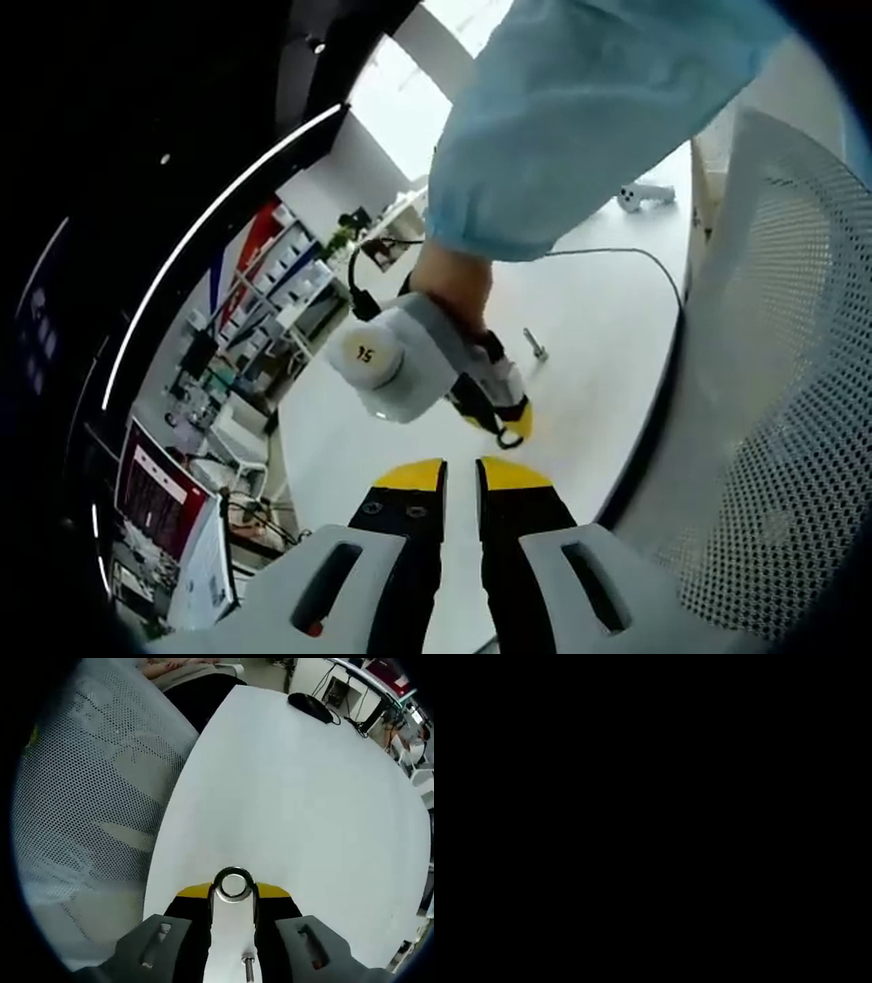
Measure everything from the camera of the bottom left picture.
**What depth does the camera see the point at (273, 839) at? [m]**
That's 0.177 m.

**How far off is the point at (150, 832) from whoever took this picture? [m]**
Approximately 0.206 m.

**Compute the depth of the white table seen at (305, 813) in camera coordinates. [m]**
Roughly 0.180 m.

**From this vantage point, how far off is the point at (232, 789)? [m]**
The depth is 0.192 m.

